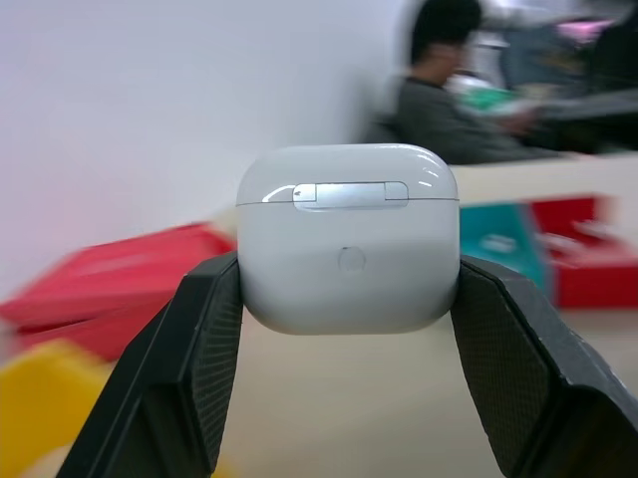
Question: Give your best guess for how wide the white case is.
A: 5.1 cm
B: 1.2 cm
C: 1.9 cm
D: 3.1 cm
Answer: A

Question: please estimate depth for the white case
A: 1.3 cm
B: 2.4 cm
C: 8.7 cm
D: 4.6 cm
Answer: C

